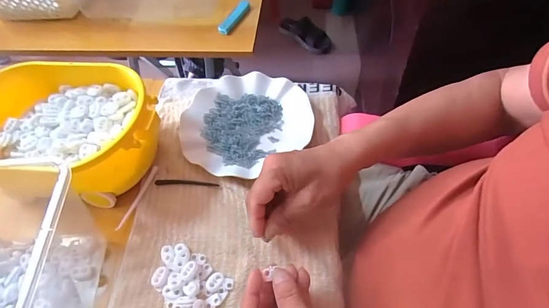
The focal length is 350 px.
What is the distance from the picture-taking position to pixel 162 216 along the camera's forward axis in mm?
430

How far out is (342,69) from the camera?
4.291ft

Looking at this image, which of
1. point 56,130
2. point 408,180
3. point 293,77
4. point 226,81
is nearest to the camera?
point 56,130

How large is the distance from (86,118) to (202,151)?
0.15m

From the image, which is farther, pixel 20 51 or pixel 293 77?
pixel 293 77

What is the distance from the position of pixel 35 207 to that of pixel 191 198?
214mm

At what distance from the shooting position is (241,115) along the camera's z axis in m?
0.52

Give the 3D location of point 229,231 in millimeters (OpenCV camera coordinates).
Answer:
(-54, 92, 415)

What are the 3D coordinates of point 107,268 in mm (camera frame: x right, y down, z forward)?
(-199, 136, 416)

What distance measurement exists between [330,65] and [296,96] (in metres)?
0.85

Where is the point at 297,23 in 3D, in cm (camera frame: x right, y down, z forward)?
(9.8, -55.5, 148.5)

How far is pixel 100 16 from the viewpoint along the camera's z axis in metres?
0.69

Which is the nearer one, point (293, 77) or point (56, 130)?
point (56, 130)

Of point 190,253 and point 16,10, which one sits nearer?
point 190,253

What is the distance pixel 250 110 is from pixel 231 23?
230 mm

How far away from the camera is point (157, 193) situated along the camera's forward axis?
17.78 inches

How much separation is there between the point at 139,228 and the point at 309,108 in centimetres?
28.4

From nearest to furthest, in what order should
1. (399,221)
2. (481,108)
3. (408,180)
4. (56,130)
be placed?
(399,221) < (481,108) < (56,130) < (408,180)

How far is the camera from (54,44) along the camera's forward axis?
661 mm

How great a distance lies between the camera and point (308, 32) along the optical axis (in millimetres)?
1499

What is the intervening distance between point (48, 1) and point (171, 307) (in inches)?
24.67

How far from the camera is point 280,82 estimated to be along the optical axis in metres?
0.53

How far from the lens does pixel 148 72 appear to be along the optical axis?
1.18m
